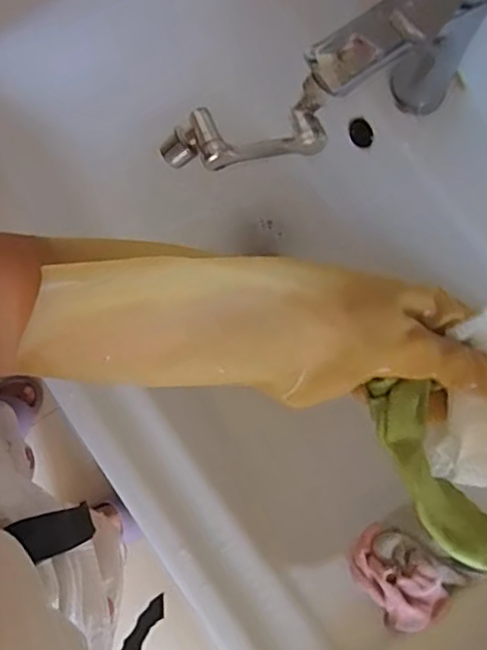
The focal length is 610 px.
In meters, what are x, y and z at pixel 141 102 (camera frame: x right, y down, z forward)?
(-0.111, -0.239, 0.660)

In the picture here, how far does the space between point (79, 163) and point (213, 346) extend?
42.9 cm

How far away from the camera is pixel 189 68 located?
65.0 cm

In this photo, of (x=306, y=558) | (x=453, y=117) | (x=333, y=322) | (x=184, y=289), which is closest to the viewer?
(x=184, y=289)

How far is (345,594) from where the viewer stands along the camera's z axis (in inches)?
18.23

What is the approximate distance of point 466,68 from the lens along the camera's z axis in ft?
1.95

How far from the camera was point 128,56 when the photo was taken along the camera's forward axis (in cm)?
62.3

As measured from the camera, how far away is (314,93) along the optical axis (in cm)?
45.3

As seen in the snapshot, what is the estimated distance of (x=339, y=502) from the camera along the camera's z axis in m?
0.49

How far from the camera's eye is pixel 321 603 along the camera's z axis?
46.2cm

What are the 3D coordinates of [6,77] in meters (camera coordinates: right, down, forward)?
(-0.230, -0.239, 0.583)

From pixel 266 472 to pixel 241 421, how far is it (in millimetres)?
45

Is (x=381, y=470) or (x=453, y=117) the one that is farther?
(x=453, y=117)

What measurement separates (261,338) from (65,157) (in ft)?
1.43

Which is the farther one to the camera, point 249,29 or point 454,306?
point 249,29

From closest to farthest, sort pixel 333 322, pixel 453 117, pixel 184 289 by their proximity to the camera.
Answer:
1. pixel 184 289
2. pixel 333 322
3. pixel 453 117

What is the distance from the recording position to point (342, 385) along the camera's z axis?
35.0 cm

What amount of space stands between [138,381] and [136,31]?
430mm

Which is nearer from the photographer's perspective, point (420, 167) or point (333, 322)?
point (333, 322)

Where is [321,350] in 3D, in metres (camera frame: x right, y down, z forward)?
(0.042, 0.014, 0.338)

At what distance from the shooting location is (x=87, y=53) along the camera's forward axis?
0.60m

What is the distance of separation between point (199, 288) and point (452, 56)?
1.158 ft

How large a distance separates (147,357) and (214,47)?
0.44m
